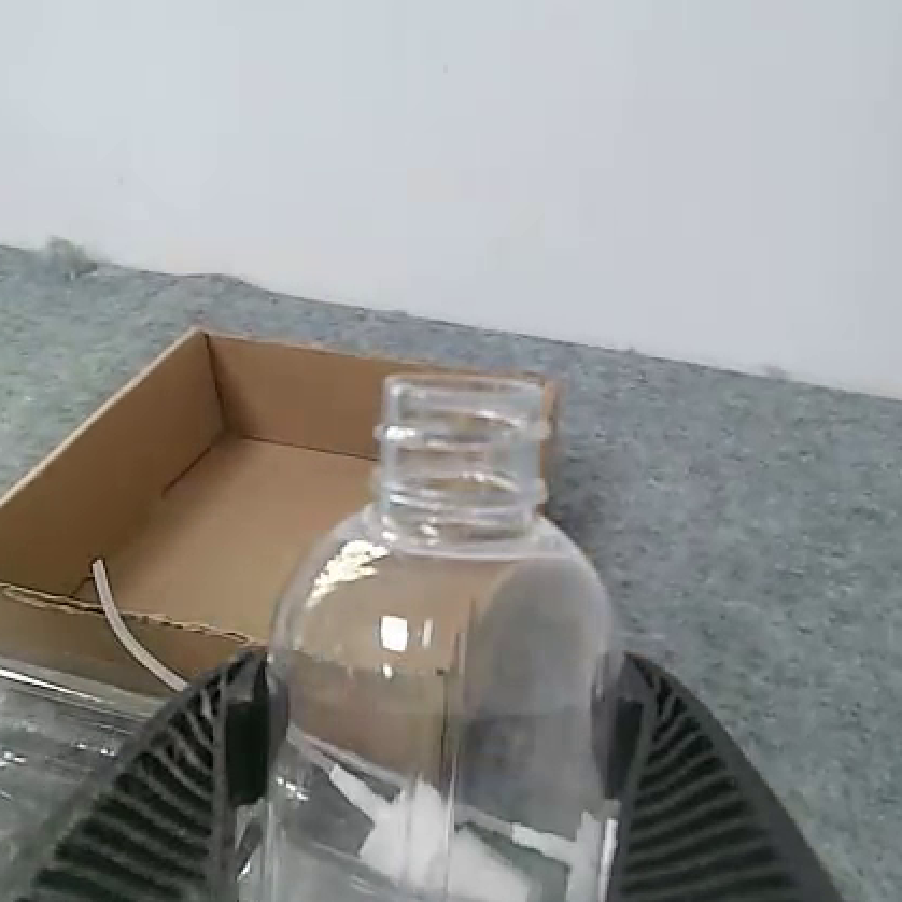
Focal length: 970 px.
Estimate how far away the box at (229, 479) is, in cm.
36.1
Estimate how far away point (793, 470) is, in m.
0.408
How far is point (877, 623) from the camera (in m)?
0.336
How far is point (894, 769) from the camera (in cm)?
28.6
